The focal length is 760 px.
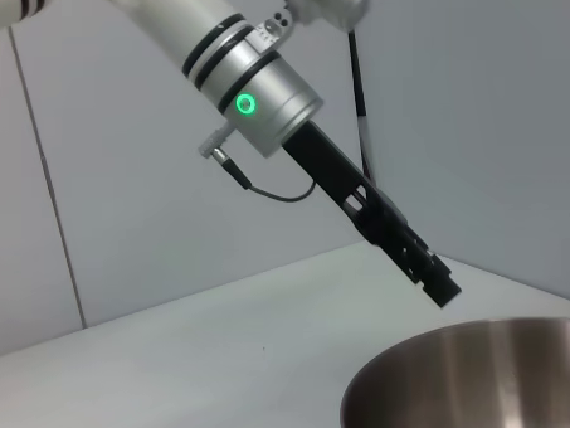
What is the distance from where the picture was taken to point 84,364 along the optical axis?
797 mm

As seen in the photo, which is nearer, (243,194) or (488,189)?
(488,189)

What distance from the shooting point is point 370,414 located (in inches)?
19.81

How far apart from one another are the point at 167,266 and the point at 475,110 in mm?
399

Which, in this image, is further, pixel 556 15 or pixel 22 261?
pixel 22 261

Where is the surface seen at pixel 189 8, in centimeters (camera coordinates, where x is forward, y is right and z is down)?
(49.5, -6.2, -13.3)

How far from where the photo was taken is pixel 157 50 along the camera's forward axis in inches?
33.65

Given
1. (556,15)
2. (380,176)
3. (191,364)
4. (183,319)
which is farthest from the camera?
(380,176)

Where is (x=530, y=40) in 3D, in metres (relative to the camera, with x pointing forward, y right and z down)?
(0.708, 0.224, -0.158)

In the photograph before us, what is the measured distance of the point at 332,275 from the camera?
36.95 inches

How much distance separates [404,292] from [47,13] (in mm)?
485

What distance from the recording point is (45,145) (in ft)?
2.710

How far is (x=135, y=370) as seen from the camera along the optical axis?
763 mm

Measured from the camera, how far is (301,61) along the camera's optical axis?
3.065 feet

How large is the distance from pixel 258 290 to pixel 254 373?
0.219 metres

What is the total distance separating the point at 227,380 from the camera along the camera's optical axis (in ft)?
2.338

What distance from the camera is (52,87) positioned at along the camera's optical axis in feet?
2.673

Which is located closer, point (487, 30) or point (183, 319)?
point (487, 30)

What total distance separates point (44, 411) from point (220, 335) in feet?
0.637

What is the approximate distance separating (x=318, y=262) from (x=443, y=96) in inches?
10.88

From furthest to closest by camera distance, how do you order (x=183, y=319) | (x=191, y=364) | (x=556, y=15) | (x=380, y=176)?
(x=380, y=176)
(x=183, y=319)
(x=191, y=364)
(x=556, y=15)

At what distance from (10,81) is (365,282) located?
452 mm

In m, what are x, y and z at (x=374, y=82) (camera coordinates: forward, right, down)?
(0.955, 0.111, -0.164)
